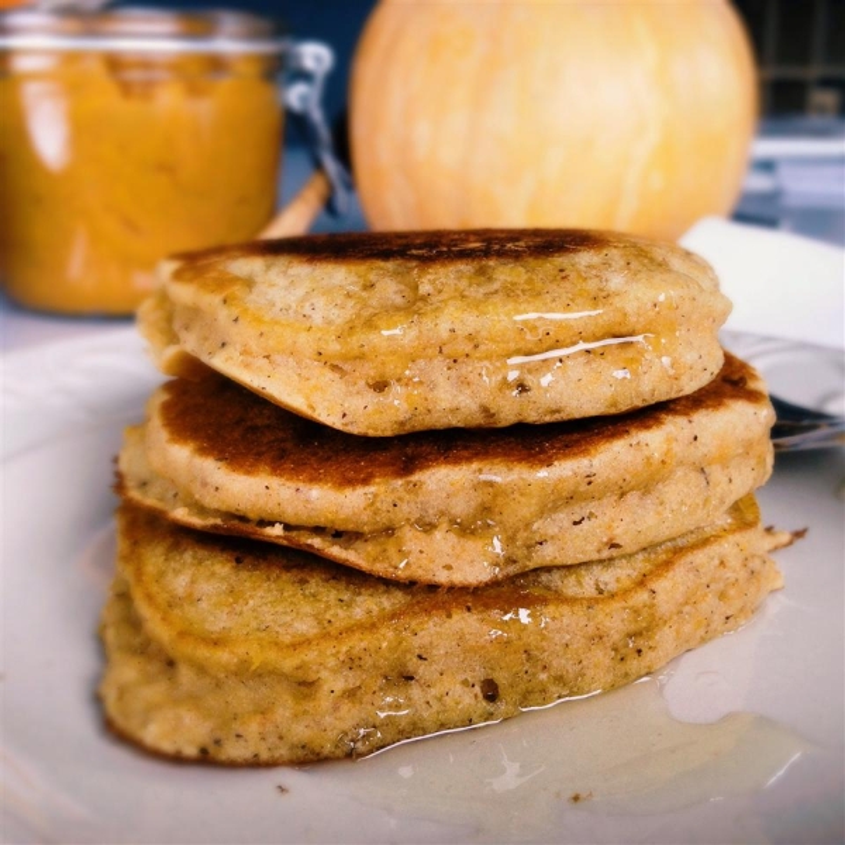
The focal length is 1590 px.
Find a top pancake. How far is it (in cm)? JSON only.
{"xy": [444, 323], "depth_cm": 21.9}
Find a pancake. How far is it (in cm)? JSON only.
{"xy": [387, 638], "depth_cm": 22.3}
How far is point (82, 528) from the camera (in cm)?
28.3
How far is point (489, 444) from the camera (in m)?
0.226
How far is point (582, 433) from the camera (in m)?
0.227
